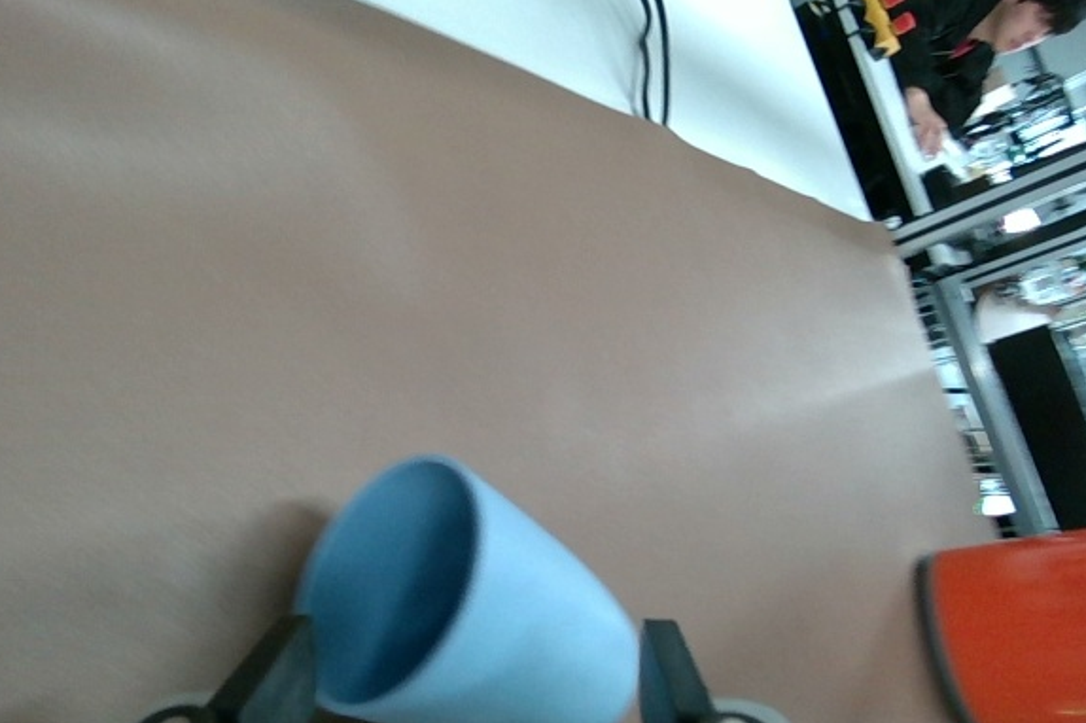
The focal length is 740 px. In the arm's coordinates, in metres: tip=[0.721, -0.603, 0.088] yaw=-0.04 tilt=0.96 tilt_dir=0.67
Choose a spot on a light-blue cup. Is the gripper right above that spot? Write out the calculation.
Light-blue cup: pixel (462, 625)
Where the gripper would land: (427, 682)
Offset right in the image ~ 0.002 m
Offset up in the image ~ 0.012 m
Image right, in the arm's axes = (cos(yaw), sin(yaw)) = (cos(-0.04), sin(-0.04)) = (0.999, -0.040)
Image up, in the arm's axes = (-sin(yaw), cos(yaw)) = (0.040, 0.999)
Move = offset right * image right + offset up * image up = 0.002 * (0.999, -0.040) + 0.012 * (0.040, 0.999) = (0.002, 0.012) m
Goal = tip + move = (0.721, -0.603) + (0.002, 0.012) = (0.723, -0.591) m
Length of the move = sqrt(0.002**2 + 0.012**2) = 0.012 m
Lined up (within 0.02 m)? 0.012 < 0.02, so yes
